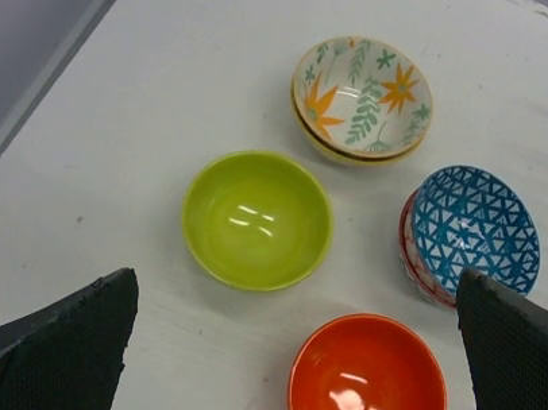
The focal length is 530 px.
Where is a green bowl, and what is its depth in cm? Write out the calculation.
Position in the image: (255, 209)
Edges: (184, 221), (331, 221)
Apparent size = 331 - 184 = 147 px
True size ~ 10.8 cm
Depth = focal length * true size / apparent size = 530 * 10.8 / 147 = 38.9 cm
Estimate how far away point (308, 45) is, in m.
0.53
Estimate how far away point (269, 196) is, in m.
0.42
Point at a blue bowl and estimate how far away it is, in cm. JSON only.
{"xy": [469, 219], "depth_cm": 45.4}
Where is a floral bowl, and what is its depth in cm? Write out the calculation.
Position in the image: (361, 95)
Edges: (294, 73), (429, 123)
Apparent size = sqrt((429 - 294)**2 + (123 - 73)**2) = 144 px
True size ~ 12.1 cm
Depth = focal length * true size / apparent size = 530 * 12.1 / 144 = 44.5 cm
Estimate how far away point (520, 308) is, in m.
0.11
